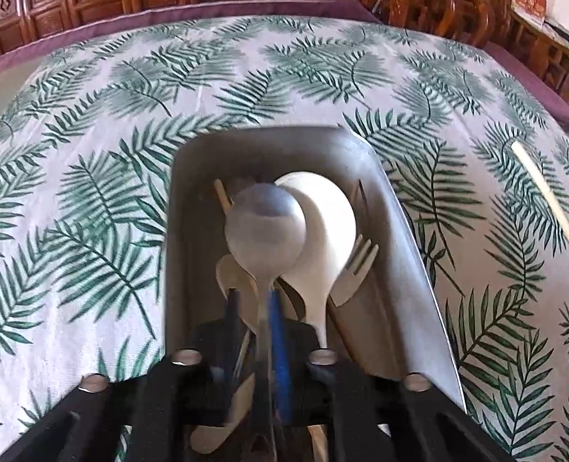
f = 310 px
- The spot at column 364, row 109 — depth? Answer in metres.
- 0.302 m
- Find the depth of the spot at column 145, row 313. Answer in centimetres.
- 16.7 cm
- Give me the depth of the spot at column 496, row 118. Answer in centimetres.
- 34.3 cm
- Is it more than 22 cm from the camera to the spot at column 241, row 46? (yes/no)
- Yes
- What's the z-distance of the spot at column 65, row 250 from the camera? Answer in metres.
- 0.182 m
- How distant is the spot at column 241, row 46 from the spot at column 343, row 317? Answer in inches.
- 14.9 in
